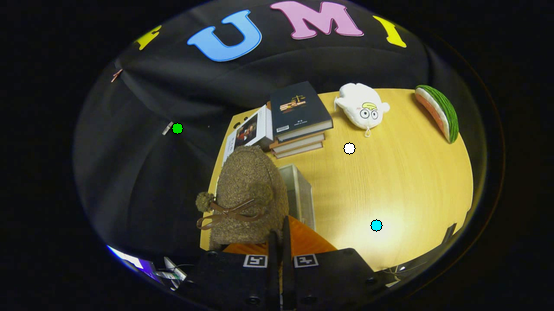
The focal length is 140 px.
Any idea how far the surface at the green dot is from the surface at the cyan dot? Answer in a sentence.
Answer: The vector from the surface at the green dot to the surface at the cyan dot has a length of 1232 millimetres.
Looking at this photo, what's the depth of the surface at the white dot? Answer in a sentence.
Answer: The surface at the white dot is at a depth of 413 millimetres.
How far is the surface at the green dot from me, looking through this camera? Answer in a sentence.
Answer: The surface at the green dot lies at roughly 804 millimetres from the camera.
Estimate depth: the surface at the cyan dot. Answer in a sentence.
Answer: The camera is separated from the surface at the cyan dot by 269 millimetres.
